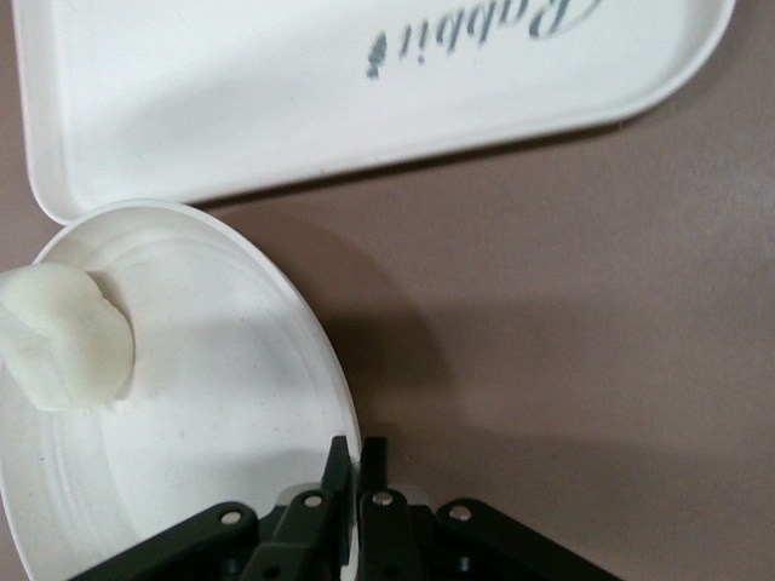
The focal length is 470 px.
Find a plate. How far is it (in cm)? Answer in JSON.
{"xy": [206, 460], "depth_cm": 20.6}
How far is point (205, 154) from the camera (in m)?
0.211
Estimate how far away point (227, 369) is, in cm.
20.1
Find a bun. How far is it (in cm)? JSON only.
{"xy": [61, 340], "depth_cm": 19.8}
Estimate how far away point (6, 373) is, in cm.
21.6
